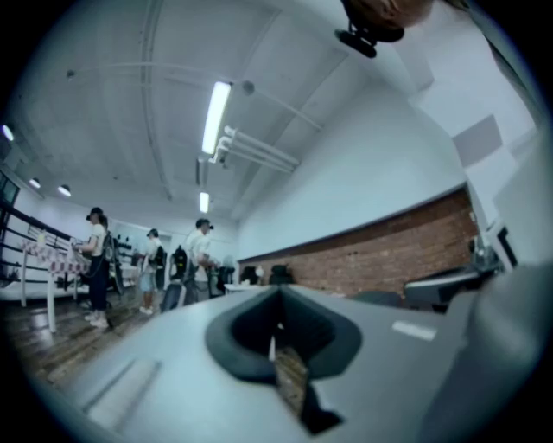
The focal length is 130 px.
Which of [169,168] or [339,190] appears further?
[169,168]

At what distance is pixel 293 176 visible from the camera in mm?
2169

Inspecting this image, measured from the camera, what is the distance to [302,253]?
5.931 ft

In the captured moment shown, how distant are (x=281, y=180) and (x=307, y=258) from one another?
159.8 cm

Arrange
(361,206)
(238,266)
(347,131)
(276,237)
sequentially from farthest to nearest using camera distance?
1. (238,266)
2. (276,237)
3. (347,131)
4. (361,206)

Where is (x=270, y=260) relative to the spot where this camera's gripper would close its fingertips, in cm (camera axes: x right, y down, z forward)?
(-14.4, 76.8, 249.3)

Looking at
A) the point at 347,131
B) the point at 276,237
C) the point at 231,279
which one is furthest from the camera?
the point at 231,279

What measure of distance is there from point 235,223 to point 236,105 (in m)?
3.798

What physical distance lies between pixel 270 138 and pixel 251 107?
0.604 metres

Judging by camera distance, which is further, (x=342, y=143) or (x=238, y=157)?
(x=238, y=157)

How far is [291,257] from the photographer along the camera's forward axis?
6.620ft

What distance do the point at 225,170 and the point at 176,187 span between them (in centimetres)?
223.6

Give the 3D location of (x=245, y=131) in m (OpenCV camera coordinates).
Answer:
(-0.530, -1.552, 1.945)

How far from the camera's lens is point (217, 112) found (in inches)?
50.58

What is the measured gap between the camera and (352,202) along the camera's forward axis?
3.721 ft

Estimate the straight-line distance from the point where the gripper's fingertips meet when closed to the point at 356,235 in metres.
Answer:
1.323

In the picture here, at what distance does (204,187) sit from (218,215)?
201.7cm

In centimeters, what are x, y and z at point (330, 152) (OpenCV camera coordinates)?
(69.2, -88.0, 148.7)

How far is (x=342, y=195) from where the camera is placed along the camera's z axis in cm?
125.1

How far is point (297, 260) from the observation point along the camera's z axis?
6.128ft

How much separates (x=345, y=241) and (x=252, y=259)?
8.836 feet

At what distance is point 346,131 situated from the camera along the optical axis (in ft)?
4.198

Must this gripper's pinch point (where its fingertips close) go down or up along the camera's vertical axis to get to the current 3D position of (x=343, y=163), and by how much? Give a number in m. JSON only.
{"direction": "up", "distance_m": 0.704}

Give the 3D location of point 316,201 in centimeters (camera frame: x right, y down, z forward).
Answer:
(50.3, -25.0, 157.9)

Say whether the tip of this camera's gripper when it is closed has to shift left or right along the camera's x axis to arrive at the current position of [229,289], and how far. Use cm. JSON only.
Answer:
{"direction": "left", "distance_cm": 76.6}

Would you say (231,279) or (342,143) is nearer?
(342,143)

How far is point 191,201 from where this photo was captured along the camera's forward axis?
388.0cm
